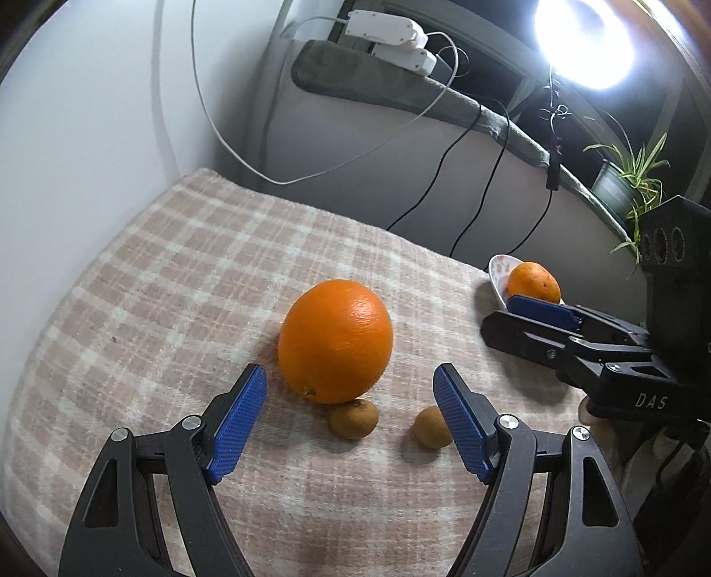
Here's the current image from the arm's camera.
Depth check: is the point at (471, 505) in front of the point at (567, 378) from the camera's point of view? No
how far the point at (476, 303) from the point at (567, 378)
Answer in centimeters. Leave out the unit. 20.3
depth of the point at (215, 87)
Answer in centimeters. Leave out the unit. 21.9
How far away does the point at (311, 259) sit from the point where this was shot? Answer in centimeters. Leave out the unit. 23.6
